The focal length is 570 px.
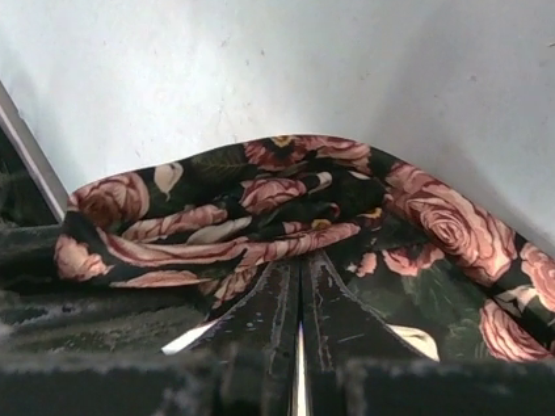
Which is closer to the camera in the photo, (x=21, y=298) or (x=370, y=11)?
(x=21, y=298)

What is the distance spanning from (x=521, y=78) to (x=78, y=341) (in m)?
0.111

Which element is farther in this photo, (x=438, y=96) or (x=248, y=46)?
(x=248, y=46)

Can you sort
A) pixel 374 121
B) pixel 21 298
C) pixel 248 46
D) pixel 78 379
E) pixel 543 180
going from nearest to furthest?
pixel 78 379 → pixel 21 298 → pixel 543 180 → pixel 374 121 → pixel 248 46

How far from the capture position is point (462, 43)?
0.442 feet

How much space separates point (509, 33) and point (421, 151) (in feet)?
0.129

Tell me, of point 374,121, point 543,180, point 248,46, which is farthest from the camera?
point 248,46

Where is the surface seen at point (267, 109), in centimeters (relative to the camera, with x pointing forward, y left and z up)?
(19.0, 0.3, 3.3)

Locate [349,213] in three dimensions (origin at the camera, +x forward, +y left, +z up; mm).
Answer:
(150, -19, -1)

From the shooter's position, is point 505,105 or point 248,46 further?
point 248,46

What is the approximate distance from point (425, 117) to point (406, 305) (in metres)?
0.050

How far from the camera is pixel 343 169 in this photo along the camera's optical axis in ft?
0.490

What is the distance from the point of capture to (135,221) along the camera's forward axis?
12.3 cm

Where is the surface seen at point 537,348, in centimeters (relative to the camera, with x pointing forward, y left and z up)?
(13.6, -6.3, -3.4)

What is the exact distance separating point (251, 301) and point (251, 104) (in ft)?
0.349

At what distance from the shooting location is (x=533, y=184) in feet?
0.441

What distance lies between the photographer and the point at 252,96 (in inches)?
7.59

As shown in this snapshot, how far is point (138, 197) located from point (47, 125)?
0.220 m

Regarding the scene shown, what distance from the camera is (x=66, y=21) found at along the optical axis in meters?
0.264

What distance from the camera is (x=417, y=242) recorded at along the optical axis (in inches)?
5.90

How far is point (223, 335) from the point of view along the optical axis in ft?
0.288

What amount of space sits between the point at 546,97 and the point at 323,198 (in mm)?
58

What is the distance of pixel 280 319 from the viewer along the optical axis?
0.095m
